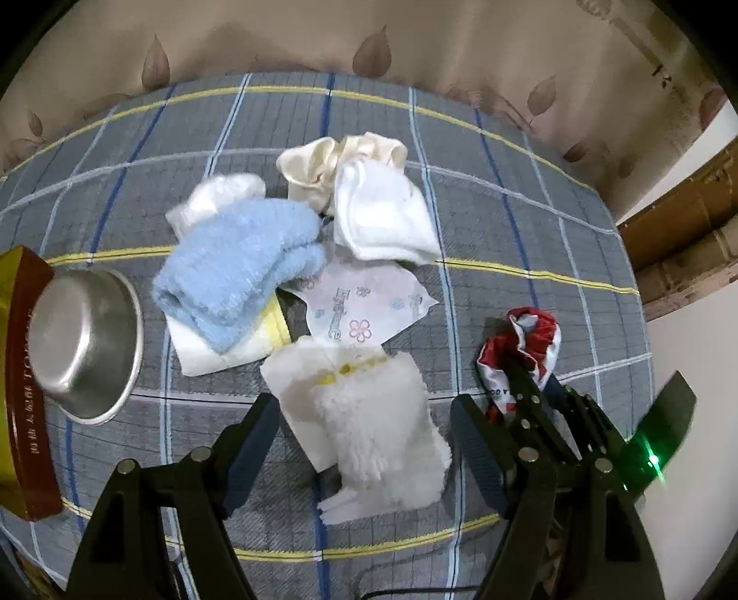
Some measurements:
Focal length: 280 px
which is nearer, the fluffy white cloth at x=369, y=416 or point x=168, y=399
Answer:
The fluffy white cloth at x=369, y=416.
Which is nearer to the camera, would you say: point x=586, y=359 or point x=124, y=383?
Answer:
Point x=124, y=383.
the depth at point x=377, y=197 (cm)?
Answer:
16.5 centimeters.
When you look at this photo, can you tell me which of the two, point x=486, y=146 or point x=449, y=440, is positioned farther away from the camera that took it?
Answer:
Point x=486, y=146.
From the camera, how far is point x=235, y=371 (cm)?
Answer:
16.4 centimeters.
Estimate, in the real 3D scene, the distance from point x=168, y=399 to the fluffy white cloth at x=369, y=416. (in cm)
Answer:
13.6 centimeters.
